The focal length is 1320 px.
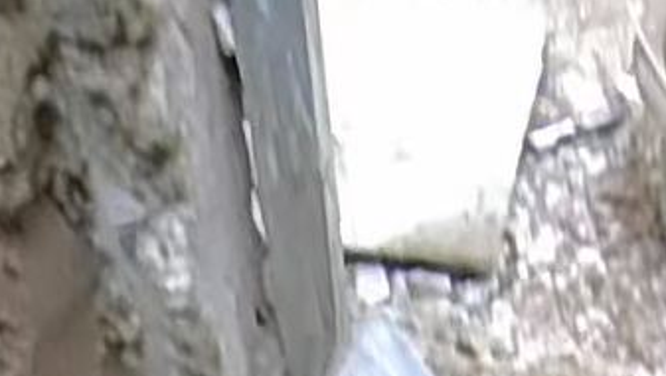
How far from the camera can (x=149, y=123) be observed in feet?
2.009

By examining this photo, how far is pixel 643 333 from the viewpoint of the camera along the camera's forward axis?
88.2 cm

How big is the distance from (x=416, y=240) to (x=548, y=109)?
0.696 ft

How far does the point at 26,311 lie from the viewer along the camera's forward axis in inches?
23.82

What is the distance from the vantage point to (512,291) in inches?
35.90

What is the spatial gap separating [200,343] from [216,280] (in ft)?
0.128

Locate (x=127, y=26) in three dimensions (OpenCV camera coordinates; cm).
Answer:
(-8.5, -6.7, 57.7)

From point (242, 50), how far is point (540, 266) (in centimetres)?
34.8

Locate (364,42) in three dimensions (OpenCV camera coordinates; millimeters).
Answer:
(27, -120, 1112)

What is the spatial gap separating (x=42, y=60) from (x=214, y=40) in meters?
0.113

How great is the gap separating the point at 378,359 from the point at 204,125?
0.524 feet

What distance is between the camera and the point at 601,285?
922 millimetres

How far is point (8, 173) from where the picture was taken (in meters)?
0.566

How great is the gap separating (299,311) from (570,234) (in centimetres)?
27.6

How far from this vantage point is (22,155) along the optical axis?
57.6 centimetres

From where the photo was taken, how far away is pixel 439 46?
1.095m

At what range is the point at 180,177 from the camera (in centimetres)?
64.3

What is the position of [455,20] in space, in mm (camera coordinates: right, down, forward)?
(105, -142, 1128)
